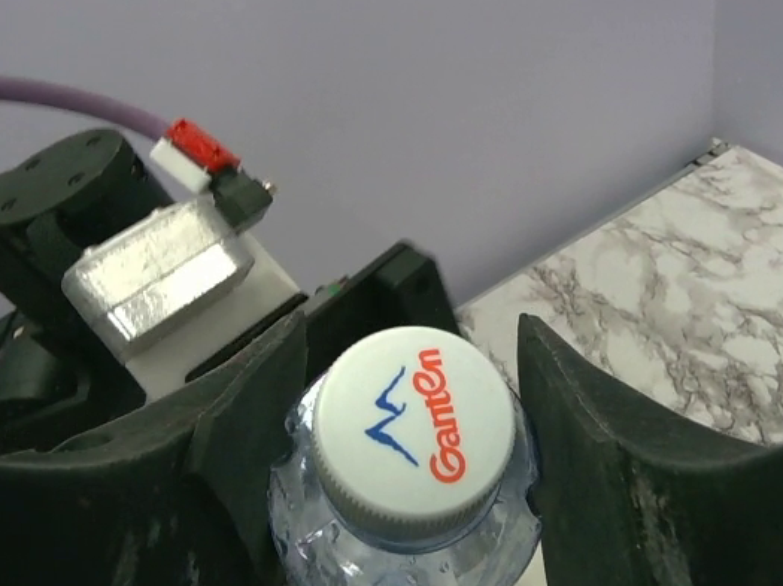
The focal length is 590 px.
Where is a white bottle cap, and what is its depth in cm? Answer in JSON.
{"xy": [413, 412], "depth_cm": 10.3}
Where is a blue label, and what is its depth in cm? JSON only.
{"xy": [378, 431], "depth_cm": 10.0}
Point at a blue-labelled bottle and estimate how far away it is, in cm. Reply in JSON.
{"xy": [400, 506], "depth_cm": 9.3}
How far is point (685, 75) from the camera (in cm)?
80.0
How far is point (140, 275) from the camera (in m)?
0.153
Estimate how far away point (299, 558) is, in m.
0.101
